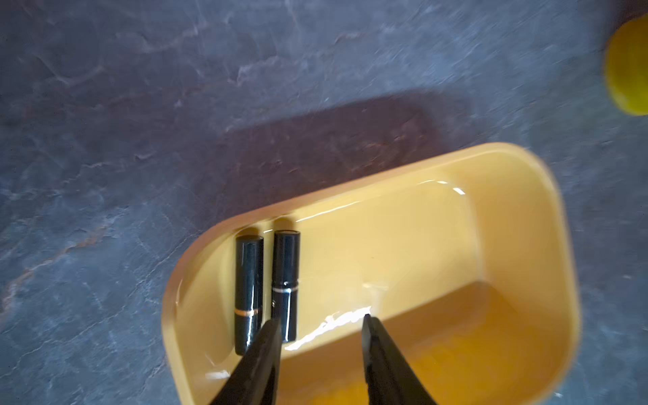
Operator: Does the TCP fall short of the storage box @ (x=526, y=217) after 200 mm along its heading? Return a boolean.
Robot: false
Operator: From the wrist camera's point of view, how high or low is the storage box @ (x=526, y=217) relative to the gripper's aim?
Robot: up: 4 mm
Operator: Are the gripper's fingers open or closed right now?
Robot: The gripper is open, with a gap between its two fingers.
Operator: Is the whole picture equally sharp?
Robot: No, the right side looks noticeably blurrier than the left.
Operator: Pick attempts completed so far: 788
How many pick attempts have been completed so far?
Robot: 788 pick attempts
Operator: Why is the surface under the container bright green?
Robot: It isn't green; it's dark bluish-grey.
